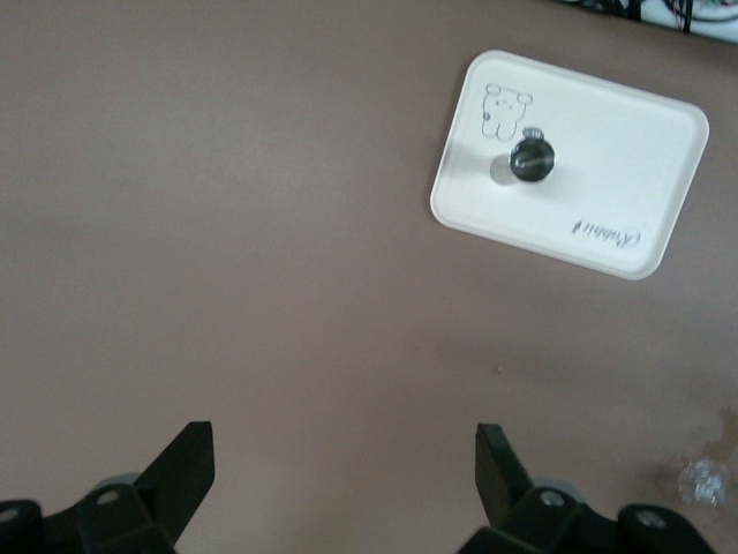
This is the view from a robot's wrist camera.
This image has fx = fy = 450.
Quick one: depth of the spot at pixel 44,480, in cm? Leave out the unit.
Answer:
67.1
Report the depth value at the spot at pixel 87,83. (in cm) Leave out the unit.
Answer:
58.1
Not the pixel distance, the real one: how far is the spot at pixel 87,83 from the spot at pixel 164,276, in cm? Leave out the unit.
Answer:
26.9
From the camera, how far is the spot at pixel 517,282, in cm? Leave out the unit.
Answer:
59.3
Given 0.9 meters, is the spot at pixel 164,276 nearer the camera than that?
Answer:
Yes
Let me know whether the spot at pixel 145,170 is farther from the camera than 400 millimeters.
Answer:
Yes
